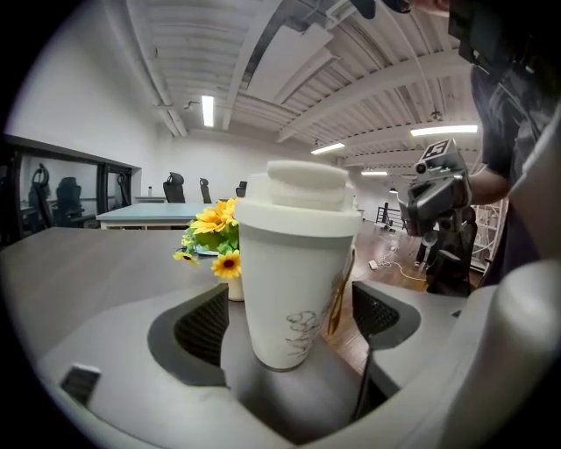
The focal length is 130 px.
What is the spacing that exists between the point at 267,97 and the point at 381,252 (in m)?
3.646

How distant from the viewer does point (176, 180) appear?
4.257ft

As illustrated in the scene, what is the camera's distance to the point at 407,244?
296.9 centimetres

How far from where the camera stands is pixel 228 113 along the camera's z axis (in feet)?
7.257

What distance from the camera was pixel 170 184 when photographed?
1208 mm

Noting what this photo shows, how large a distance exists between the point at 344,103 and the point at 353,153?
3.385m

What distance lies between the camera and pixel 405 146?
2974 mm

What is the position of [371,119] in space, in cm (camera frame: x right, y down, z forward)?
(182.0, -225.6, 231.1)

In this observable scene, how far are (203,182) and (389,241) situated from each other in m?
4.783

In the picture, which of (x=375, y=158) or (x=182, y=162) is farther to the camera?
(x=375, y=158)

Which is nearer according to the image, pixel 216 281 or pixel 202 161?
pixel 216 281

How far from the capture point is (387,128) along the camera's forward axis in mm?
2436

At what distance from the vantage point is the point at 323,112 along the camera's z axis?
6.867 feet

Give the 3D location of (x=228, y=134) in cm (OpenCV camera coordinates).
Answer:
(-177.2, -235.8, 313.3)

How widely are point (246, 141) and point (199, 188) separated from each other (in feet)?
6.239

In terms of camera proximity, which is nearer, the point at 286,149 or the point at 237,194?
the point at 237,194

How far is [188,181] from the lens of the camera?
283.1 cm
